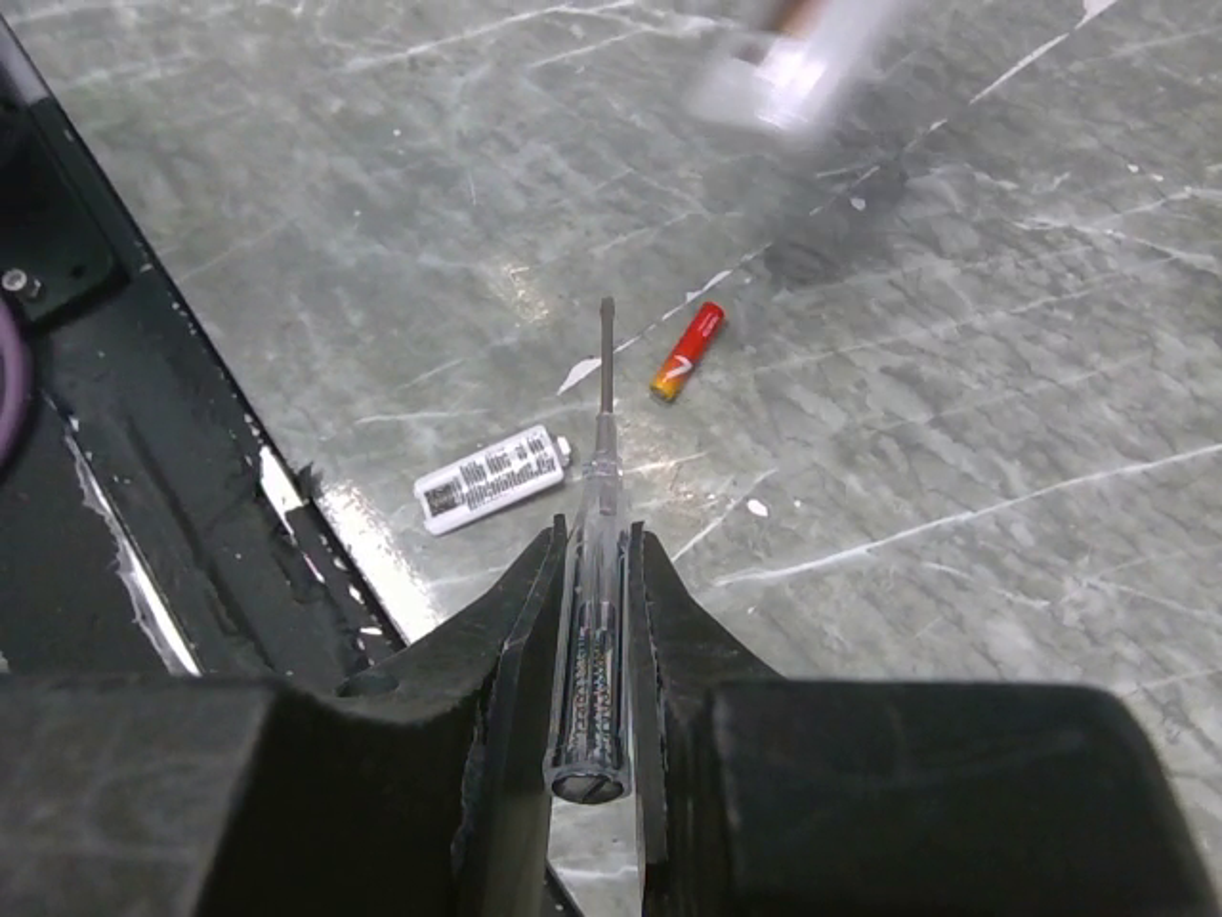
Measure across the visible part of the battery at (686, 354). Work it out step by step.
Actual size ≈ 4.4 cm
Endpoints: (659, 396), (717, 306)
Size in pixels = √((717 − 659)² + (396 − 306)²) = 107 px
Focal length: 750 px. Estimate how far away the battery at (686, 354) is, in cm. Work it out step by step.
Distance = focal length × actual size ÷ size in pixels = 750 × 4.4 ÷ 107 = 30.8 cm
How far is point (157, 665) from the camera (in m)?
0.270
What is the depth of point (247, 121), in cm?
34.6
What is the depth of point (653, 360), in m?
0.303
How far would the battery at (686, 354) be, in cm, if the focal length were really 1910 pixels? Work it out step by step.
Distance = focal length × actual size ÷ size in pixels = 1910 × 4.4 ÷ 107 = 78.5 cm
